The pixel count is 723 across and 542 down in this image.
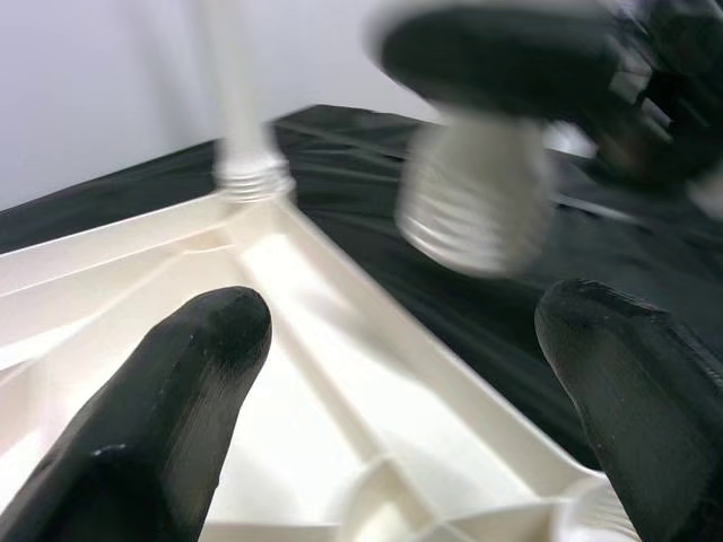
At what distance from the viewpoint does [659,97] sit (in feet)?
0.35

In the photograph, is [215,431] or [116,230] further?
[116,230]

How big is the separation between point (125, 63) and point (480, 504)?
48.2 centimetres

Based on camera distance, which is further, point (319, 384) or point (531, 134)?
point (319, 384)

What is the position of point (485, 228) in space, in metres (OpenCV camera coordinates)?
(0.040, -0.014, 0.155)

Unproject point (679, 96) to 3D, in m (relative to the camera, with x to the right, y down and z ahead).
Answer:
(0.072, -0.040, 0.106)

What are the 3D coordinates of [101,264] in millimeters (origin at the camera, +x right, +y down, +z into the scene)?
(-155, -3, 268)

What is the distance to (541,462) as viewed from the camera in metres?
0.17

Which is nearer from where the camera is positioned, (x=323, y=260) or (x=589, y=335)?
(x=589, y=335)

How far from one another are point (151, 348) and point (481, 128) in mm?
107

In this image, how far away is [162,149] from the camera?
49.4cm

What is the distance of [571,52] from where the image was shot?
10.4 cm

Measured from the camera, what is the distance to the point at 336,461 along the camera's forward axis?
17.9cm

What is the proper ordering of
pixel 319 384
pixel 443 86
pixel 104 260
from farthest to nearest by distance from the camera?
pixel 104 260, pixel 319 384, pixel 443 86

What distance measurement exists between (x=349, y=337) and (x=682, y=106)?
175 millimetres

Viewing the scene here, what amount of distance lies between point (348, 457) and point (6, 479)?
140mm

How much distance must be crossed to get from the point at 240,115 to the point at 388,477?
21.9 cm

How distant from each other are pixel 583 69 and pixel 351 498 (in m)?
0.16

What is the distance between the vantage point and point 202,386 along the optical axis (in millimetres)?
67

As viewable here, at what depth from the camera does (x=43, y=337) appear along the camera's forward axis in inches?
9.49

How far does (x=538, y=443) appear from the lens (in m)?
0.18

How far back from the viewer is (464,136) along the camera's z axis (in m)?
0.14

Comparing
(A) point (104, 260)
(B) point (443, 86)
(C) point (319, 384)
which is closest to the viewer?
(B) point (443, 86)
